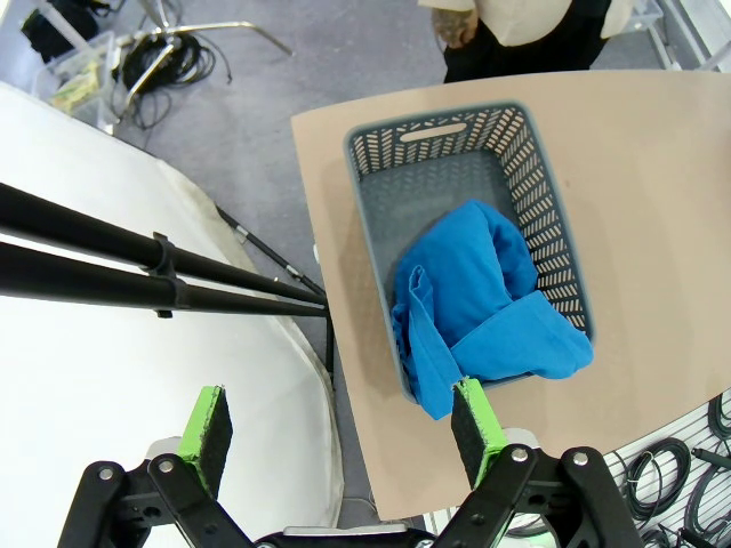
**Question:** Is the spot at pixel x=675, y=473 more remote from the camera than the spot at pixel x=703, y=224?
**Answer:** Yes

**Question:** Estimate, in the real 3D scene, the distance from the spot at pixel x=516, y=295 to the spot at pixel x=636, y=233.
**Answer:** Around 256 mm.

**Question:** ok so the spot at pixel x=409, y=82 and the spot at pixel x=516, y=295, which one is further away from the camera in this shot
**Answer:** My answer is the spot at pixel x=409, y=82.

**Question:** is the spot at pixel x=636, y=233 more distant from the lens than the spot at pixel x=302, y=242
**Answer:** No

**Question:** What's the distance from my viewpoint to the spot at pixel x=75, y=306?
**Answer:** About 518 mm from the camera.

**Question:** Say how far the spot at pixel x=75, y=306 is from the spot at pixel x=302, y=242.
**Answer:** My estimate is 986 mm.

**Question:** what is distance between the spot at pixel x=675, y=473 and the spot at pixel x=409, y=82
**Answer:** approx 1558 mm

